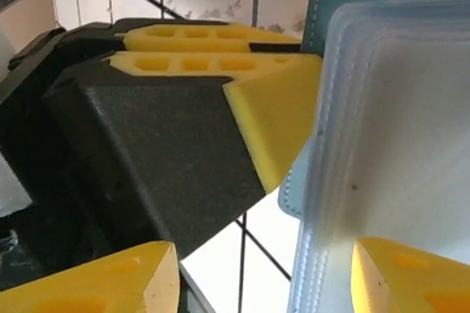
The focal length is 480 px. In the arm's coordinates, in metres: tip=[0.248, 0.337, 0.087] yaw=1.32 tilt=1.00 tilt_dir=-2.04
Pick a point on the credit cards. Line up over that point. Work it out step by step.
Credit cards: pixel (463, 155)
Going straight down, the gripper lands at: (310, 246)
Offset right in the picture ≈ 0.017 m
Offset up in the picture ≈ 0.020 m
Picture right, in the arm's axes = (cos(yaw), sin(yaw)) = (cos(1.32), sin(1.32)) = (0.248, 0.969)
Picture up, in the arm's axes = (-sin(yaw), cos(yaw)) = (-0.969, 0.248)
Move = offset right * picture right + offset up * picture up = 0.017 * (0.248, 0.969) + 0.020 * (-0.969, 0.248) = (-0.015, 0.021) m
New position = tip + move = (0.248, 0.337) + (-0.015, 0.021) = (0.233, 0.358) m
Length of the move = sqrt((-0.015)^2 + 0.021^2) = 0.026 m
Lined up before moving (within 0.02 m)? 0.026 >= 0.02, so no
